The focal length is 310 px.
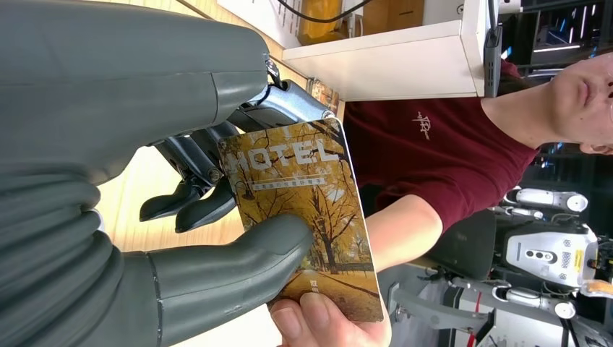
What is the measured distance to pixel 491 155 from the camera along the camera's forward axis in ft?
1.914

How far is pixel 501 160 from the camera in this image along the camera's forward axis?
22.95 inches
